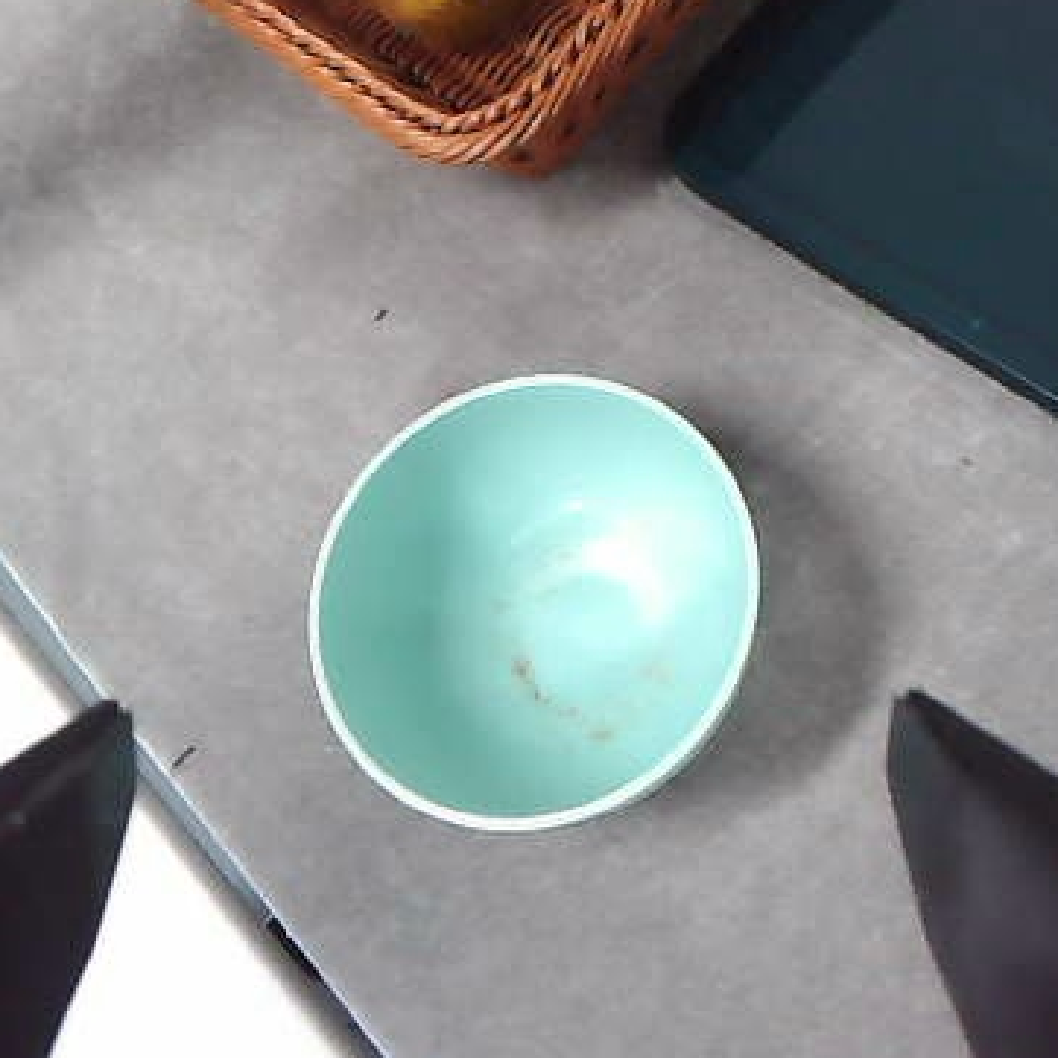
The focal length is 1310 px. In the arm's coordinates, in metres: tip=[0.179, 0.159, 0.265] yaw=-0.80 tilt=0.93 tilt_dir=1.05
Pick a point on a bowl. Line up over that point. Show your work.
Bowl: at (536, 580)
Spot straight below the gripper: (847, 1001)
Offset right in the image ≈ -0.076 m
Offset up in the image ≈ 0.116 m
Image right, in the arm's axes = (cos(yaw), sin(yaw)) = (cos(-0.80), sin(-0.80)) = (0.697, -0.717)
Image up, in the arm's axes = (-sin(yaw), cos(yaw)) = (0.717, 0.697)
Move = offset right × image right + offset up × image up = -0.076 × (0.697, -0.717) + 0.116 × (0.717, 0.697) = (0.030, 0.135) m
New position = tip + move = (0.179, 0.159) + (0.030, 0.135) = (0.209, 0.294) m
Distance to move = √(0.030² + 0.135²) = 0.138 m
Already lined up (within 0.02 m)? 0.138 ≥ 0.02, so no
